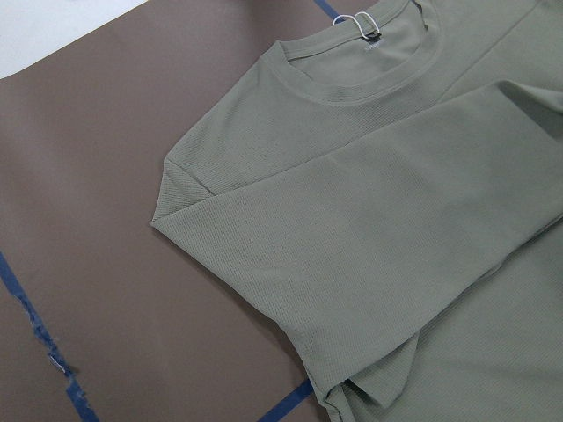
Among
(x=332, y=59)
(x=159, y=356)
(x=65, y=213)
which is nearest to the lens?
(x=159, y=356)

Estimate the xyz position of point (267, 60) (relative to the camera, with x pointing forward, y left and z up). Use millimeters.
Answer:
(413, 14, 155)

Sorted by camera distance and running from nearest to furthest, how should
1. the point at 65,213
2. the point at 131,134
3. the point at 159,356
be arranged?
the point at 159,356, the point at 65,213, the point at 131,134

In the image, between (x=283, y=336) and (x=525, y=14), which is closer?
(x=283, y=336)

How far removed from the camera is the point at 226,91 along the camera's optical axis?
402mm

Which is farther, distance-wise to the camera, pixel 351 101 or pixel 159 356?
pixel 351 101

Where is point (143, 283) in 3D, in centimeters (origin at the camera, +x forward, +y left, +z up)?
(33.9, 11.4, -5.8)

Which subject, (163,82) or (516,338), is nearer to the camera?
(516,338)

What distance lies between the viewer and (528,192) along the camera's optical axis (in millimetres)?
367

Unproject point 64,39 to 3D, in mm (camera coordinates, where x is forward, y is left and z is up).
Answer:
(547, 292, 234)

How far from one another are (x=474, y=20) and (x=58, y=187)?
1.484 feet

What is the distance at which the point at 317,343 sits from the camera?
1.064 ft

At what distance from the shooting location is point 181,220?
1.168ft

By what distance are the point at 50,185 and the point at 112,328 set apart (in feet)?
0.465

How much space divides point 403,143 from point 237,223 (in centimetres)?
17.2

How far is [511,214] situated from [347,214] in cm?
14.3

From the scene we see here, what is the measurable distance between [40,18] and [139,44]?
252mm

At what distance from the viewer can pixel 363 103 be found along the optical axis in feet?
1.317

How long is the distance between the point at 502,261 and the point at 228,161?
0.253m

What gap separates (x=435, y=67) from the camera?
1.369ft

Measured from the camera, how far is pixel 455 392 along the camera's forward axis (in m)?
0.315

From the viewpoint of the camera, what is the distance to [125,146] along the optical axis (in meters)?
0.380

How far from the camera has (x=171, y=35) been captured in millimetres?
422
